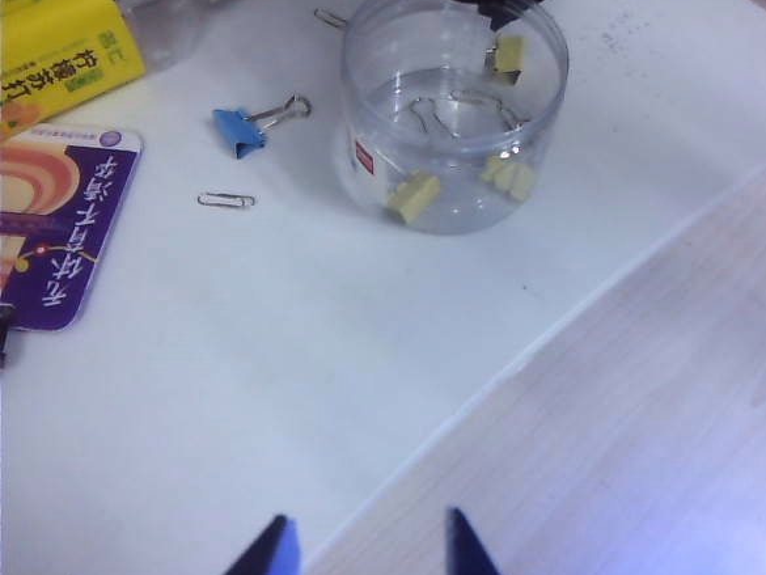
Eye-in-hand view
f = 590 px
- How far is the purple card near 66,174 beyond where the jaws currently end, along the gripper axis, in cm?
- 21.5 cm
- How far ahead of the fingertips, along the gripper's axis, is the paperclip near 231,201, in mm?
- 213 mm
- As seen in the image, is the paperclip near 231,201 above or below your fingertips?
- above
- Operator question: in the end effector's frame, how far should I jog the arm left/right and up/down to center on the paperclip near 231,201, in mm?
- left by 91 mm and down by 24 mm
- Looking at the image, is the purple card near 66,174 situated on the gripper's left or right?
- left
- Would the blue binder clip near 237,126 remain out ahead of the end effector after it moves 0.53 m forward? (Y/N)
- N
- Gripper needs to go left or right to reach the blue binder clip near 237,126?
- left
